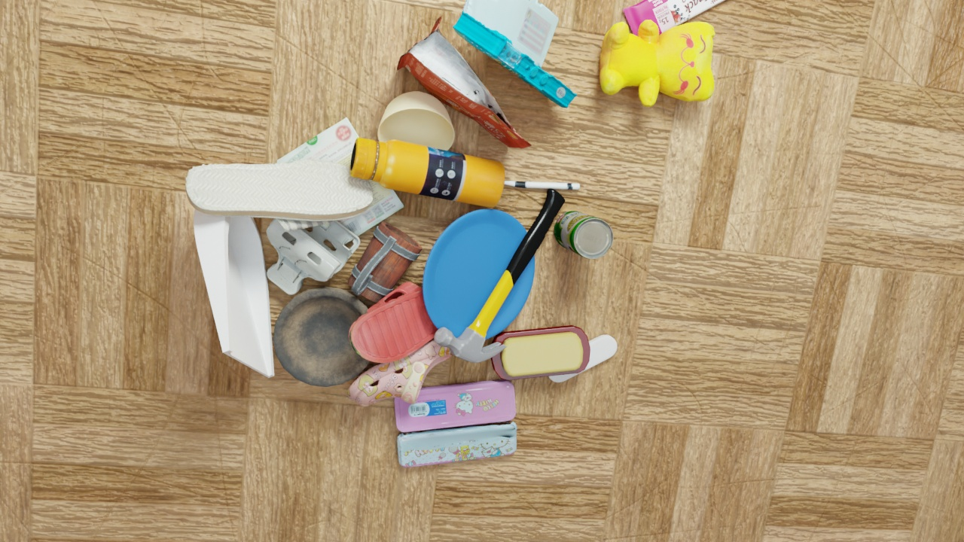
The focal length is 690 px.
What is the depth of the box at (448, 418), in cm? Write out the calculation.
Edges: (396, 427), (515, 415)
True size parallel to the image plane: about 21.0 cm
Size in the image = sqrt((515 - 396)^2 + (427 - 415)^2) = 120 px
Distance from the camera = focal length * true size / size in the image = 690 * 21.0 / 120 = 120.8 cm
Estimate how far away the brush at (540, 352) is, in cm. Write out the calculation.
Edges: (491, 358), (590, 349)
True size parallel to the image plane: about 17.2 cm
Size in the image = sqrt((590 - 491)^2 + (358 - 349)^2) = 99 px
Distance from the camera = focal length * true size / size in the image = 690 * 17.2 / 99 = 119.9 cm
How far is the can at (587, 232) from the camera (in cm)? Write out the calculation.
Edges: (557, 220), (610, 247)
True size parallel to the image plane: about 9.8 cm
Size in the image = sqrt((610 - 557)^2 + (247 - 220)^2) = 59 px
Distance from the camera = focal length * true size / size in the image = 690 * 9.8 / 59 = 114.6 cm
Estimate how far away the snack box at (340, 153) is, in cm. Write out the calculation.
Edges: (311, 137), (369, 229)
True size parallel to the image plane: about 17.4 cm
Size in the image = sqrt((369 - 311)^2 + (229 - 137)^2) = 109 px
Distance from the camera = focal length * true size / size in the image = 690 * 17.4 / 109 = 110.1 cm
